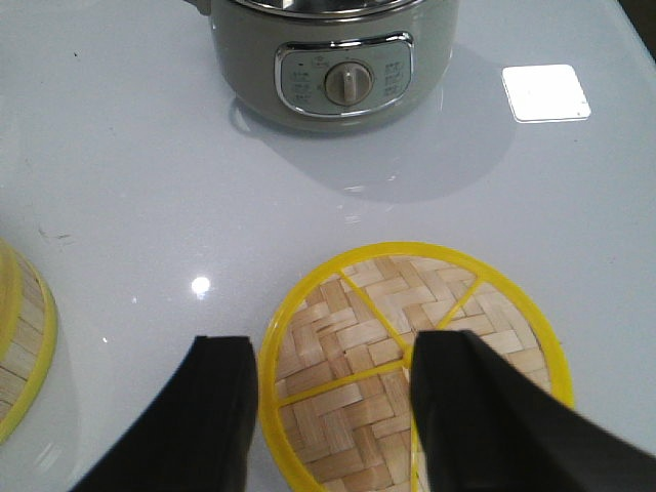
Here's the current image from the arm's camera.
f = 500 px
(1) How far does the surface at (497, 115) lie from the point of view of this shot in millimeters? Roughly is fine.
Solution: 529
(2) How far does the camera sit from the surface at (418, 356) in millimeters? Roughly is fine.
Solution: 108
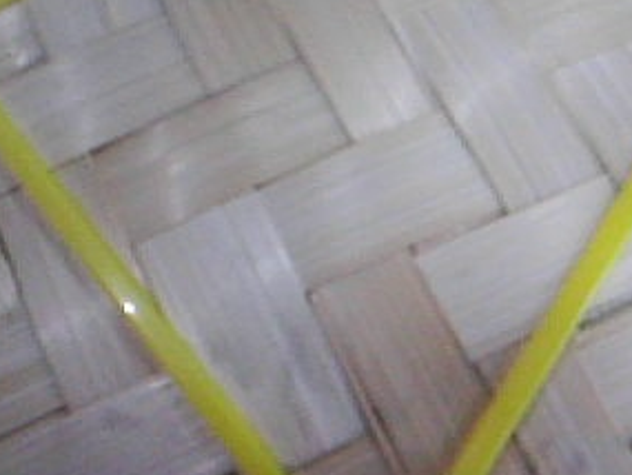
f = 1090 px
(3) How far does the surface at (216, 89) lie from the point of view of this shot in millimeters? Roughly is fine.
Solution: 152
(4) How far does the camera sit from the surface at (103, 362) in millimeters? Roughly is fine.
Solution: 143
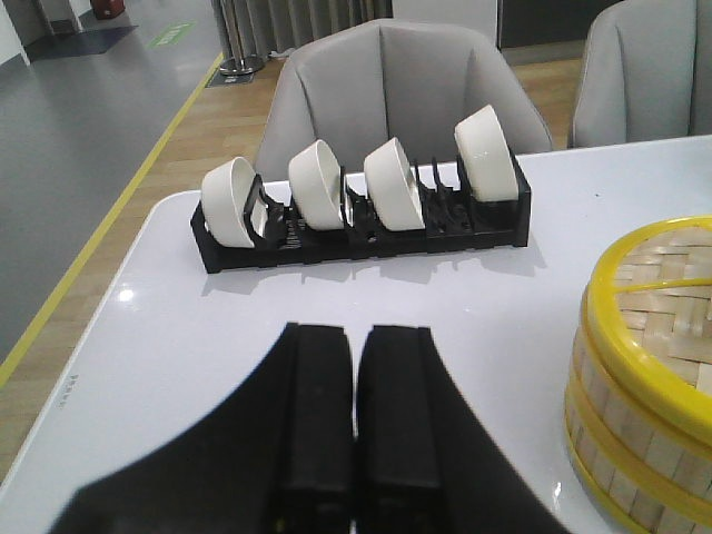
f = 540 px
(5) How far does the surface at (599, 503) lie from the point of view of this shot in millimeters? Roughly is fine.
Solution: 405
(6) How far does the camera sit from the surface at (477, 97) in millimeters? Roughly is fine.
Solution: 896
